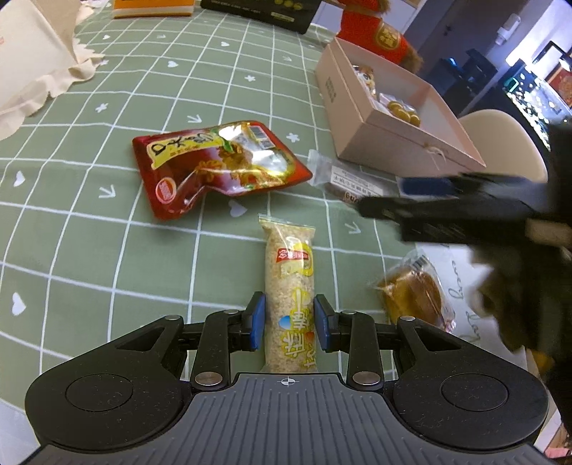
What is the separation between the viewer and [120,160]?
17.8 cm

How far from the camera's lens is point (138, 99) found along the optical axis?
21.1cm

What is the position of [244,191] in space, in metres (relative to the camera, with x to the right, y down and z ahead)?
(-0.030, -0.032, 0.186)

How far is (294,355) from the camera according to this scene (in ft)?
0.42

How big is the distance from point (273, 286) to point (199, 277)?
49 mm

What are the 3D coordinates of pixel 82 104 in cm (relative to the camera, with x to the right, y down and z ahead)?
(-20.7, -13.4, 18.7)

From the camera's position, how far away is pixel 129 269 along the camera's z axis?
0.15 metres

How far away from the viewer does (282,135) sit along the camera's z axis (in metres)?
0.25

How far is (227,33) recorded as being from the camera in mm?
333

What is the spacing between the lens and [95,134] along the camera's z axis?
17.9 cm

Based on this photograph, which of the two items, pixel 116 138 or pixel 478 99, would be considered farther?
pixel 478 99

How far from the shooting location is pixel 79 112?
0.598ft

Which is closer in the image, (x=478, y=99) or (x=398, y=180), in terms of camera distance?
(x=398, y=180)

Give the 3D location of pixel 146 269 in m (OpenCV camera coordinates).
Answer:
(-0.087, 0.021, 0.150)

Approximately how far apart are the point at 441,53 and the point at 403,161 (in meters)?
2.83

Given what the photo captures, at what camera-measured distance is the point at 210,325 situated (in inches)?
3.49

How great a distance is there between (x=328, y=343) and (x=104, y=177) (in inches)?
7.46

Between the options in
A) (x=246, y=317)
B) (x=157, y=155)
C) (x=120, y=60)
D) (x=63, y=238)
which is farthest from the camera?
(x=120, y=60)

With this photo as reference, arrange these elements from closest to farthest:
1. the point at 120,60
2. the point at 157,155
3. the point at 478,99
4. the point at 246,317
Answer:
the point at 246,317, the point at 157,155, the point at 120,60, the point at 478,99

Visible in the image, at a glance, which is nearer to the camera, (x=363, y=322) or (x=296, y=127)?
(x=363, y=322)

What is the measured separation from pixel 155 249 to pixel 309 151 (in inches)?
6.64

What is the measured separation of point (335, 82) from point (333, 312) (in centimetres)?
27.1

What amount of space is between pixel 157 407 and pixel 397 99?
473mm
